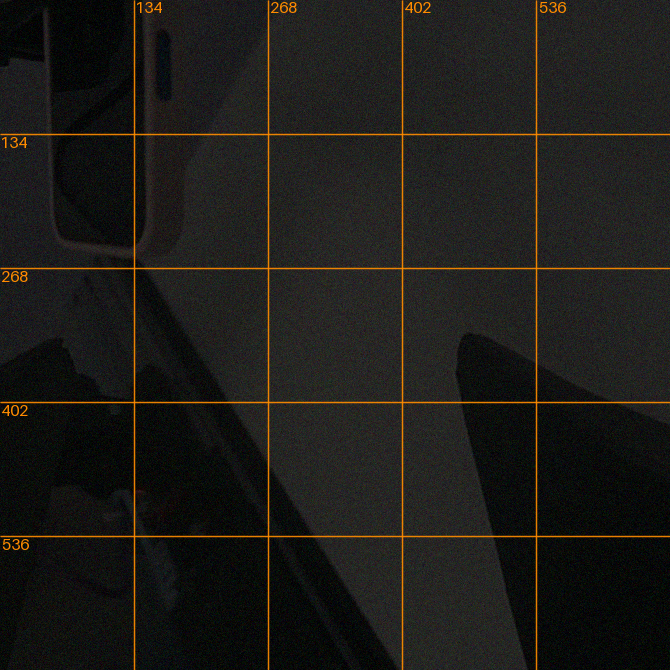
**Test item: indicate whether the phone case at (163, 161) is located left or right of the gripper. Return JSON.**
{"estimate": "left"}

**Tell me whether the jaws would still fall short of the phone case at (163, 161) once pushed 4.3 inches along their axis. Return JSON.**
{"estimate": false}

